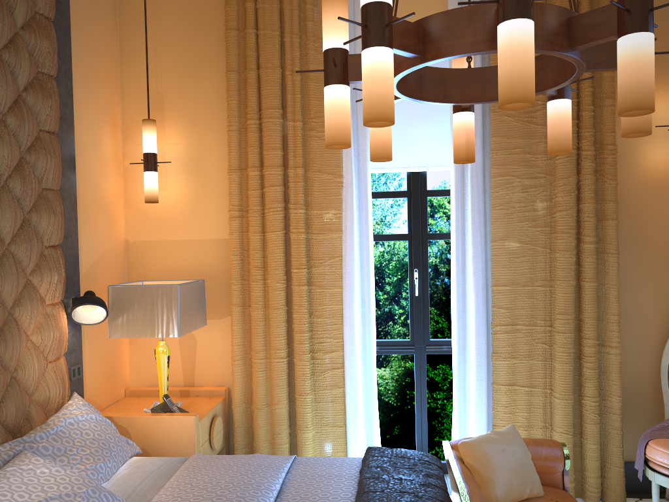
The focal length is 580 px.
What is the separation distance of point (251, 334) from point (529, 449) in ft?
5.88

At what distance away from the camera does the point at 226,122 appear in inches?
153

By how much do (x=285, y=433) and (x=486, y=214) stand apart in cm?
190

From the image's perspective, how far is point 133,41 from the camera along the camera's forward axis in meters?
3.93

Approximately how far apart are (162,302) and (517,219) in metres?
2.18

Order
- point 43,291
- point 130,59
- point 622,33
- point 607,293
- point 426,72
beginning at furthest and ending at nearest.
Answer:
1. point 130,59
2. point 607,293
3. point 43,291
4. point 426,72
5. point 622,33

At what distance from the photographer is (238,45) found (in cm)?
369

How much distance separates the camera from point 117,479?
2771 millimetres

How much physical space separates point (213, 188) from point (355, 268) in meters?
1.11

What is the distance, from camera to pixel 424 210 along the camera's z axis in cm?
404

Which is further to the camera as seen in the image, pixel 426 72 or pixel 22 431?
pixel 22 431

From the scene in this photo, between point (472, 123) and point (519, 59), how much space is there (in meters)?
0.97

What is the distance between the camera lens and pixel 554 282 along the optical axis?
3561mm

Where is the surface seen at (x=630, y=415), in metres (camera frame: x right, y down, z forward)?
(1.89, 0.98, 3.71)

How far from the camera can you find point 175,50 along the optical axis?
3.91 metres

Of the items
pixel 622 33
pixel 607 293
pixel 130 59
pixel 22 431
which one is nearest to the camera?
pixel 622 33

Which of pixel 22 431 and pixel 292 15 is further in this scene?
pixel 292 15

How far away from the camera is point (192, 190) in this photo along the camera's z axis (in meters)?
3.92

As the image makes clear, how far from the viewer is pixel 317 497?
2.45 metres

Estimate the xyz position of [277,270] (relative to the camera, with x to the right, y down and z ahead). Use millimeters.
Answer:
(-361, 49, 3660)

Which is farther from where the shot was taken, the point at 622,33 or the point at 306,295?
the point at 306,295

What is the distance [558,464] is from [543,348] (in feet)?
2.92

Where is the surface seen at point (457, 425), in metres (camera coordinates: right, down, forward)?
(0.79, 1.04, 3.72)
